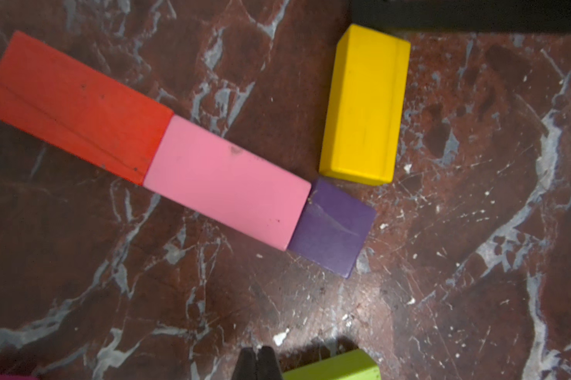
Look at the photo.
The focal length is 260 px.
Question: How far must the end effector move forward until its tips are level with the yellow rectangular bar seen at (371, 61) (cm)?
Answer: 6.4 cm

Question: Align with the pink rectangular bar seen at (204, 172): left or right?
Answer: Left

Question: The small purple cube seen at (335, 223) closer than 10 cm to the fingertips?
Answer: Yes

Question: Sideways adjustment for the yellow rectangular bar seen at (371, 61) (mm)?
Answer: 49 mm to the right

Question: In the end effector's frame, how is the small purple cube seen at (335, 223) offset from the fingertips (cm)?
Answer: 3.2 cm to the right, then 3.6 cm up, then 3.2 cm forward

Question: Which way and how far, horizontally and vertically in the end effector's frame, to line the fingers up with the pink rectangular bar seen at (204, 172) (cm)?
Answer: 2.1 cm to the left, then 5.6 cm up

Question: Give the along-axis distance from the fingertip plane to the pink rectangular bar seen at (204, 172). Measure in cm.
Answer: 3.4 cm

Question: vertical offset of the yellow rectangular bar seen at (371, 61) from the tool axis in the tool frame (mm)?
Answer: 93 mm up

